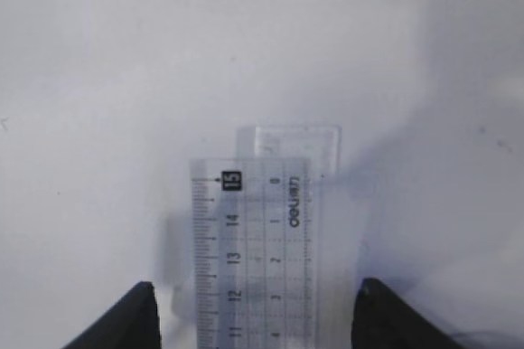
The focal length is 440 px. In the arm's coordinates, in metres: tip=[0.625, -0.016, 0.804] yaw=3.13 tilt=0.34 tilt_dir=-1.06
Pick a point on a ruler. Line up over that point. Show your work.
Ruler: pixel (255, 270)
Where the gripper would land: (253, 292)
Error right in the picture ≈ 0.002 m
Error up in the picture ≈ 0.008 m
Picture right, in the arm's axes = (cos(yaw), sin(yaw)) = (cos(3.13), sin(3.13)) = (-1.000, 0.012)
Picture up, in the arm's axes = (-sin(yaw), cos(yaw)) = (-0.012, -1.000)
Move = error right * picture right + error up * picture up = 0.002 * (-1.000, 0.012) + 0.008 * (-0.012, -1.000) = (-0.002, -0.008) m
Goal = tip + move = (0.625, -0.016) + (-0.002, -0.008) = (0.623, -0.024) m
Distance to move = sqrt((-0.002)^2 + (-0.008)^2) = 0.008 m
Already lined up (within 0.02 m)? 0.008 < 0.02, so yes
